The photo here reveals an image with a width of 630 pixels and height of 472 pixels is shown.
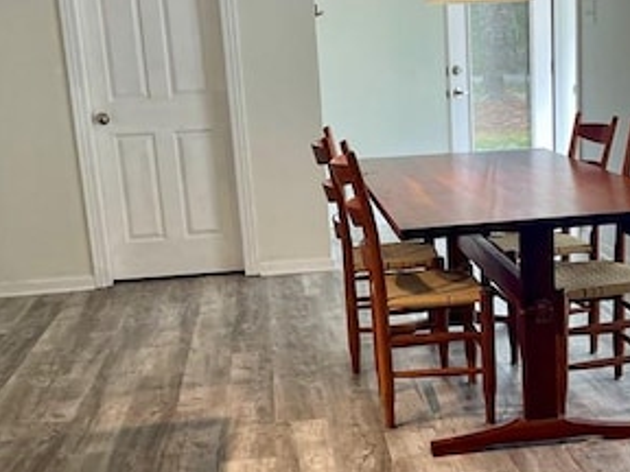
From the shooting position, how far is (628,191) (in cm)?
309

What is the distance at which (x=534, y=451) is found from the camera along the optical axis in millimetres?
2934

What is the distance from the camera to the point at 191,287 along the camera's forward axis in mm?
5306

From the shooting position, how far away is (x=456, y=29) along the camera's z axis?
643 centimetres

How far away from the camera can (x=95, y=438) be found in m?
3.30

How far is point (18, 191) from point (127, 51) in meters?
0.93

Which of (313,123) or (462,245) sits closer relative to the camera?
(462,245)

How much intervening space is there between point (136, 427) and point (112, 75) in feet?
8.09

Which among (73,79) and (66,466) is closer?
(66,466)

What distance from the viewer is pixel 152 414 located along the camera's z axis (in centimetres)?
348

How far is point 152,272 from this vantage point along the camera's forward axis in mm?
5511

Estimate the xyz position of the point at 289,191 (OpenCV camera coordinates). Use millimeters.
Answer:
(-131, -238, 5393)

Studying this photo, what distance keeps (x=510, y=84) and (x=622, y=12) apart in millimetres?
1651

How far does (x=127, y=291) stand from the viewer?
5.30 m

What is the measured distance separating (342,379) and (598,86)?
2.48m

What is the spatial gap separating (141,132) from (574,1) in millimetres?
2628

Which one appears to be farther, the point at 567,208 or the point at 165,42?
the point at 165,42

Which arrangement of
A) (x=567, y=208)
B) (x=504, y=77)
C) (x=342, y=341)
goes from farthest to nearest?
(x=504, y=77), (x=342, y=341), (x=567, y=208)

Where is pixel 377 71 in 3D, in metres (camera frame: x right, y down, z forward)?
(0.42, -1.09, 6.64)

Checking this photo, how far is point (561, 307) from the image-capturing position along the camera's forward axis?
118 inches

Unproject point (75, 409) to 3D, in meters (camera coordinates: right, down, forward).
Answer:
(-0.85, 0.62, 3.58)

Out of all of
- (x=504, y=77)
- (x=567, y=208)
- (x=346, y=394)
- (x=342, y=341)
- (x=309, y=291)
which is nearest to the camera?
(x=567, y=208)

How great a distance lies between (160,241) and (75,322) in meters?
0.87
